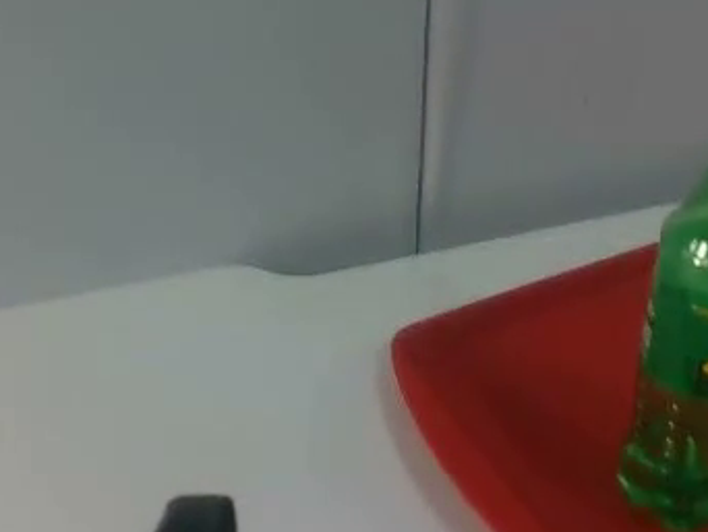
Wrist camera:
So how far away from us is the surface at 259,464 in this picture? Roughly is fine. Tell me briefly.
Somewhere near 67 cm.
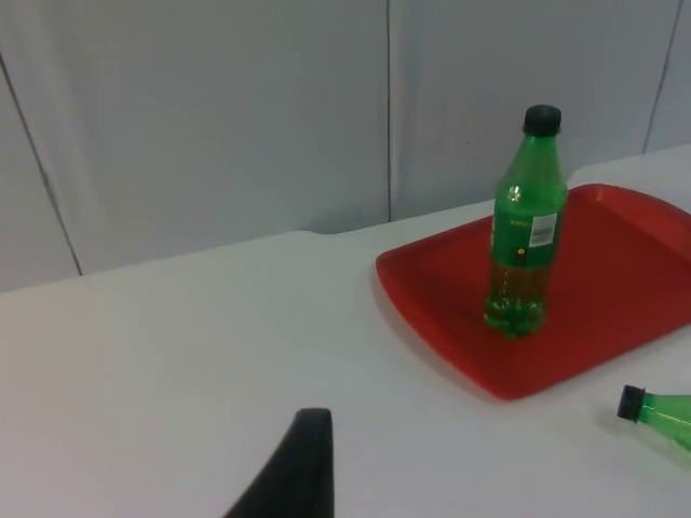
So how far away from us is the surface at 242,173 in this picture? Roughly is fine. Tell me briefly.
Somewhere near 77 cm.
